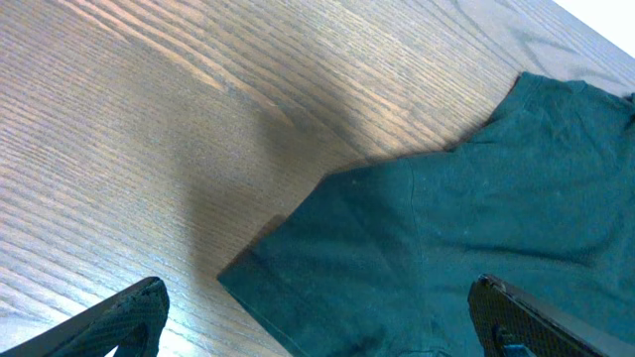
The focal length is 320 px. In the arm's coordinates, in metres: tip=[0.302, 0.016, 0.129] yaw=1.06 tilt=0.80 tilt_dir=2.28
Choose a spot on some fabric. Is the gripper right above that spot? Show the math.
Fabric: at (510, 207)
Spot straight below the gripper: (249, 281)
Offset right in the image ~ 0.248 m
Offset up in the image ~ 0.069 m
Image right, in the arm's axes = (cos(yaw), sin(yaw)) = (cos(1.06), sin(1.06)) = (0.489, 0.872)
Image up, in the arm's axes = (-sin(yaw), cos(yaw)) = (-0.872, 0.489)
Move = offset right * image right + offset up * image up = 0.248 * (0.489, 0.872) + 0.069 * (-0.872, 0.489) = (0.061, 0.250) m
Goal = tip + move = (0.302, 0.016) + (0.061, 0.250) = (0.363, 0.266) m
Length of the move = sqrt(0.061**2 + 0.250**2) = 0.257 m
Lined up (within 0.02 m)? 0.257 >= 0.02, so no
